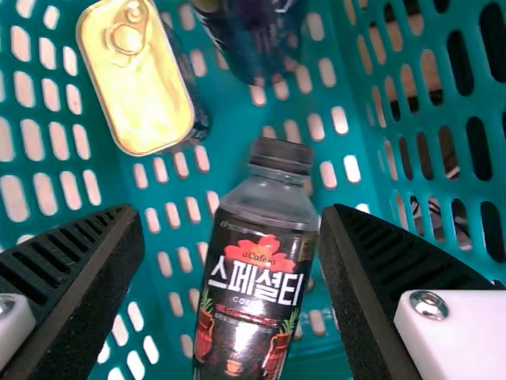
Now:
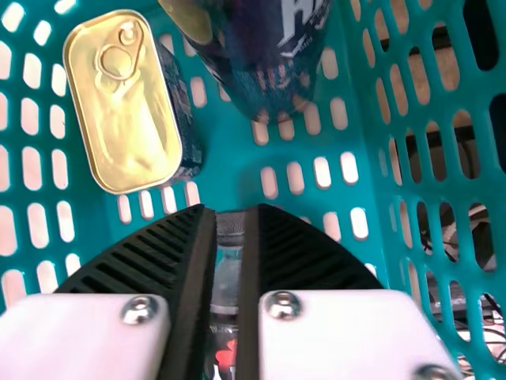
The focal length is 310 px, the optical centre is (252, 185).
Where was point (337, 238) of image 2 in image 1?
[334, 185]
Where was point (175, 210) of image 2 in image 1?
[186, 173]
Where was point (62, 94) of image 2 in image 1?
[75, 74]
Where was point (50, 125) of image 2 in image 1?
[67, 102]
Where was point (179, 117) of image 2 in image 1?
[188, 84]
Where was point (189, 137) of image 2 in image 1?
[196, 103]
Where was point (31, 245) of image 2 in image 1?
[67, 207]
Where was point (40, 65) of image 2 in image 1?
[53, 48]
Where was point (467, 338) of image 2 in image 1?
hidden
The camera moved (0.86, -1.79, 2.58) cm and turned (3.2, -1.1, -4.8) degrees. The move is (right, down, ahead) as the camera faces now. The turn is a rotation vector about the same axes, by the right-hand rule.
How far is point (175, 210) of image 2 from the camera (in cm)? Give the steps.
Match in image 1: (186, 173)
Lens distortion: small
With the camera's turn undone = (186, 173) rotated by (-3.2, 1.1, 4.8) degrees = (193, 185)
Shift in y = 185 - 210 = -25 px
Pixels from centre = 185 - 185 = 0 px
Depth = (focal length * move down - pixels from centre * move ahead) / shift = (310 * (-1.79) - 0 * 2.58) / (-25) = (-554.9 - 0) / (-25) = -554.9 / (-25) = 22.2 cm
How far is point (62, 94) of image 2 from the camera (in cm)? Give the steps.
Match in image 1: (75, 74)
Lens distortion: small
With the camera's turn undone = (75, 74) rotated by (-3.2, 1.1, 4.8) degrees = (95, 81)
Shift in x = 95 - 62 = 33 px
Pixels from centre = 95 - 252 = -157 px
Depth = (focal length * move right - pixels from centre * move ahead) / shift = (310 * 0.86 - (-157) * 2.58) / 33 = (266.6 - (-405.06)) / 33 = 671.66 / 33 = 20.4 cm
